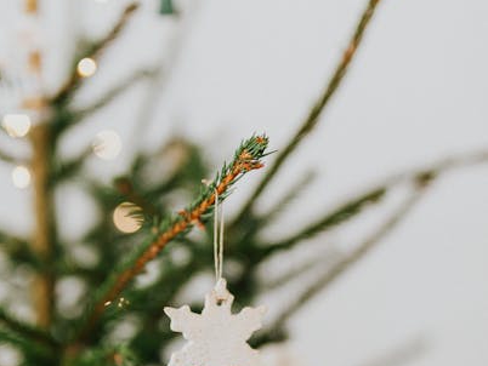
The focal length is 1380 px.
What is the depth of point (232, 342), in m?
0.787
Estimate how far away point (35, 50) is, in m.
0.986
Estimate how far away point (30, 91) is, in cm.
98.4
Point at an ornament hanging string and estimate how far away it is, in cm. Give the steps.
Pixel: (219, 236)
Opposite edges: (216, 190), (217, 281)
Size in the image = √((217 − 216)² + (281 − 190)²) = 91 px
Actual size ≈ 6.3 cm
Distance from the camera = focal length × actual size ÷ size in the image = 1380 × 6.3 ÷ 91 = 95.5 cm
